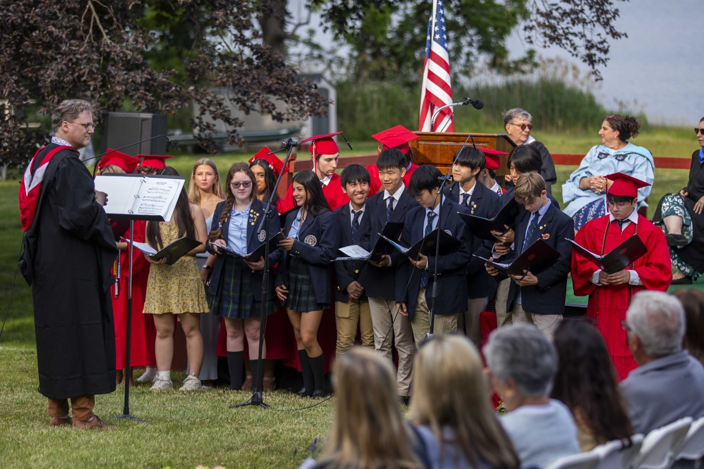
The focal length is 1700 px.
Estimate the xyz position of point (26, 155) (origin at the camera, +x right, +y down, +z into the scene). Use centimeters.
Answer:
(-440, -107, 2298)

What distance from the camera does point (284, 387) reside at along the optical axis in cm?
1579

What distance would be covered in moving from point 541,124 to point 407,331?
23.6 meters

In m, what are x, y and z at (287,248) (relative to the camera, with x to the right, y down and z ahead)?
(-0.52, 0.12, 13.88)

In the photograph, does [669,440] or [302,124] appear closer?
[669,440]

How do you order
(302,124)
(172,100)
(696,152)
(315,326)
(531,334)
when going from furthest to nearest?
1. (302,124)
2. (172,100)
3. (696,152)
4. (315,326)
5. (531,334)

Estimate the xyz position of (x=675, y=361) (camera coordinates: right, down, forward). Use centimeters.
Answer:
(133, 52, 699)

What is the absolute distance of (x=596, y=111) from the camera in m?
36.3

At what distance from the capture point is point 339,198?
16484 millimetres

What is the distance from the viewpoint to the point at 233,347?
14984 mm

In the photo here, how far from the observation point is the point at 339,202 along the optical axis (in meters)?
16.4

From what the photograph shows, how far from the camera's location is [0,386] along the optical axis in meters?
15.3

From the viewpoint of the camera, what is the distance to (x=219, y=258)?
48.7ft

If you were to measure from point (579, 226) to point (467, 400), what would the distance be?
11.1 metres

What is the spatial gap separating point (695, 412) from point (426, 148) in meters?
9.82

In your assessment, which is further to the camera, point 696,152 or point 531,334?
point 696,152

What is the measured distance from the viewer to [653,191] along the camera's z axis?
97.3 ft

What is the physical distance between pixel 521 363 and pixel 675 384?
123 cm

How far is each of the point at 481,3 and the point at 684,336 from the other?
160ft

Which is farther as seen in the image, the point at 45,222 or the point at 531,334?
the point at 45,222

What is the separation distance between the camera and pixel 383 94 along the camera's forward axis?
5825cm

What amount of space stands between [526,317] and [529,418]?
21.8ft

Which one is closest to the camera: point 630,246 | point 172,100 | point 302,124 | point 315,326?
point 630,246
